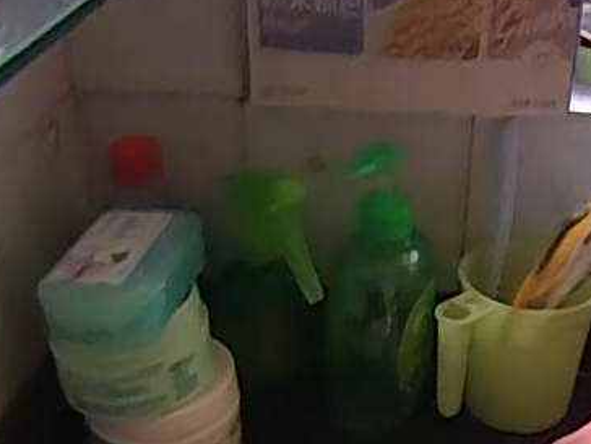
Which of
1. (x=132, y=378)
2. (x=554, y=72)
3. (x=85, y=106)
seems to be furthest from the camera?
(x=85, y=106)

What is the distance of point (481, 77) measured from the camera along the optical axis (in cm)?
56.5

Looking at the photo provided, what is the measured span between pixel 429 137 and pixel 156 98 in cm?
17.3

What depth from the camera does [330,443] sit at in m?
0.584

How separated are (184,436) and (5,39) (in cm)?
28.6

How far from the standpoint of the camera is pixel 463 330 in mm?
537

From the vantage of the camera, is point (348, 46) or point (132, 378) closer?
point (132, 378)

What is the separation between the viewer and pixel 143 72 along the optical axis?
23.30 inches

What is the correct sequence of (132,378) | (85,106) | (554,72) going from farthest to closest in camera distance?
(85,106) > (554,72) > (132,378)

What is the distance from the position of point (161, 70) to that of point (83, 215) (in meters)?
0.112

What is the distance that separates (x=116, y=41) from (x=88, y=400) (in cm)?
21.0

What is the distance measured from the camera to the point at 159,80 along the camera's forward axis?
594mm

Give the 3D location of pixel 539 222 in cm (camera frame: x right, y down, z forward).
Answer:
(15.9, 0.0, 60.7)

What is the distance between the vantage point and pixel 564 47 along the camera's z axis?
0.551 meters

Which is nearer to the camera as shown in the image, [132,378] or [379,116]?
[132,378]

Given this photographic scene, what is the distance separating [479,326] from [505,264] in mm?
85

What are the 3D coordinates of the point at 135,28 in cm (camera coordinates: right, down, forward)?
(-9.1, -11.1, 56.1)

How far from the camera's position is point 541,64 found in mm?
557

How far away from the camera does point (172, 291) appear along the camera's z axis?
0.496m

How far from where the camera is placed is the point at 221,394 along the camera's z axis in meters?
0.551

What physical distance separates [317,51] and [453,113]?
0.301 ft

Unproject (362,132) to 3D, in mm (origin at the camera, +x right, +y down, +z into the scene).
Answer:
(43, -57, 602)

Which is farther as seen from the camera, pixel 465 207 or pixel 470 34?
pixel 465 207
